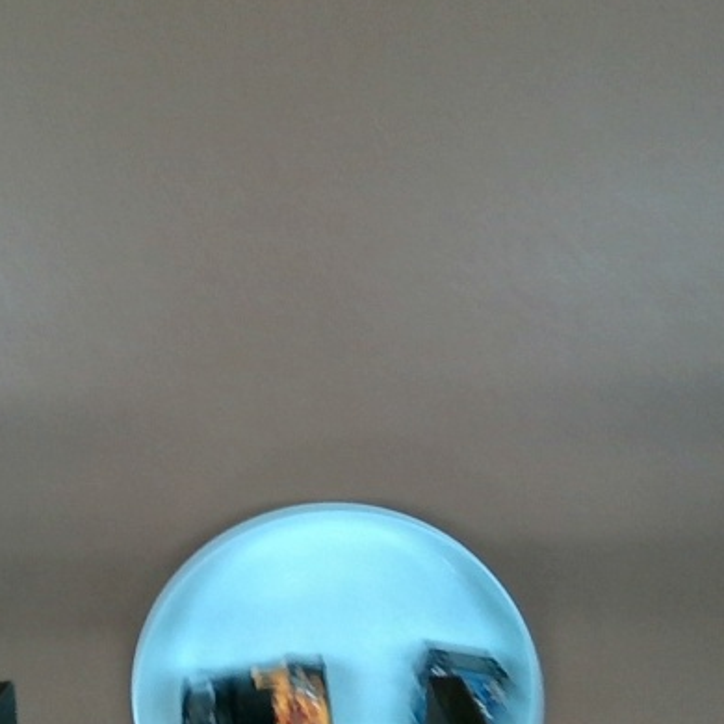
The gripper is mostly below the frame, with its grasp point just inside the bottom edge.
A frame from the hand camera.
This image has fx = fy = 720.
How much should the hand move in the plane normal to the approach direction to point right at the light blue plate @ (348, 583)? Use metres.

0.046 m to the right, 0.027 m down.

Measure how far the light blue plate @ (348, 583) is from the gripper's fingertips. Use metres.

About 0.178 m.

